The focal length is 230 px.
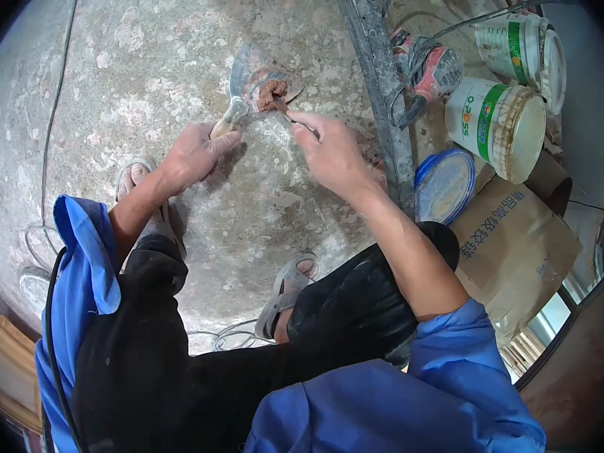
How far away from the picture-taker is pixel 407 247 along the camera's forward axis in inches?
9.76

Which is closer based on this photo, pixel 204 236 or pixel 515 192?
pixel 204 236

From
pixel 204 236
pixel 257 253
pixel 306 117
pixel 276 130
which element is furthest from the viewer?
pixel 257 253

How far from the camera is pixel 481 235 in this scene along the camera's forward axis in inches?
21.65

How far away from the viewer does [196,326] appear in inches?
25.52

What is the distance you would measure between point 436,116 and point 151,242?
0.636 metres

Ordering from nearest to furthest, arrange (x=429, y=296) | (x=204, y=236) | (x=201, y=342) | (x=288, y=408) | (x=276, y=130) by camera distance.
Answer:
(x=288, y=408) → (x=429, y=296) → (x=276, y=130) → (x=204, y=236) → (x=201, y=342)

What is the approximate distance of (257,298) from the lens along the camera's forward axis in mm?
623

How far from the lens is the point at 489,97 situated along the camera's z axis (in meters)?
0.298

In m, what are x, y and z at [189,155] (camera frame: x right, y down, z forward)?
(-0.129, -0.081, 0.237)

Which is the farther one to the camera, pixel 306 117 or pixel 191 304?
pixel 191 304

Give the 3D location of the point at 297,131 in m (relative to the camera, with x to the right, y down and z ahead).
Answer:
(-0.007, -0.125, 0.287)

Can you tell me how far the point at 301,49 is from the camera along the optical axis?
0.957 feet

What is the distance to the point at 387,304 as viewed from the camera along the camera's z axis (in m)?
0.327

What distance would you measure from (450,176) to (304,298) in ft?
1.685

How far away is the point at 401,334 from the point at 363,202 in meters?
0.220

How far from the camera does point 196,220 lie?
1.393 feet

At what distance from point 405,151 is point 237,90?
268 mm

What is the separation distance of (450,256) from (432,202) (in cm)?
32.2

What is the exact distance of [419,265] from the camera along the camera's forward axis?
0.245 metres

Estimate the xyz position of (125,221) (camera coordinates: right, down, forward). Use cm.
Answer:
(-18.4, -0.6, 19.0)

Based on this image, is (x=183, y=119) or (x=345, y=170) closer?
(x=345, y=170)

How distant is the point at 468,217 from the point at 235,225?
0.705 m
